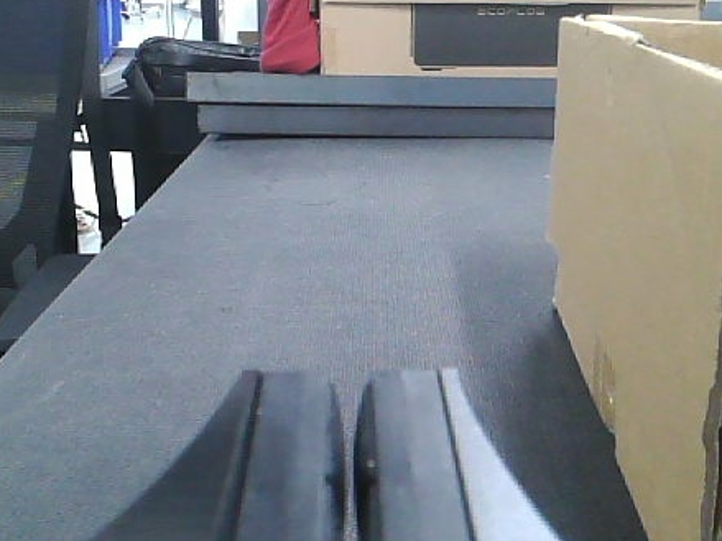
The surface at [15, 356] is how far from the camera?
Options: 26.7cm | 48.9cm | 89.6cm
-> 48.9cm
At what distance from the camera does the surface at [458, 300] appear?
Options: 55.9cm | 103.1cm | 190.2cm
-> 55.9cm
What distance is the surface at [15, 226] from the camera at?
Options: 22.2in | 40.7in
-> 40.7in
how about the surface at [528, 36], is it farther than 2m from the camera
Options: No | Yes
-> No
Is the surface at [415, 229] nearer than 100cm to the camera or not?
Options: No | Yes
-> Yes
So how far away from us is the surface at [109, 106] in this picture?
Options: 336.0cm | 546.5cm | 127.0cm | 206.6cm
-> 127.0cm
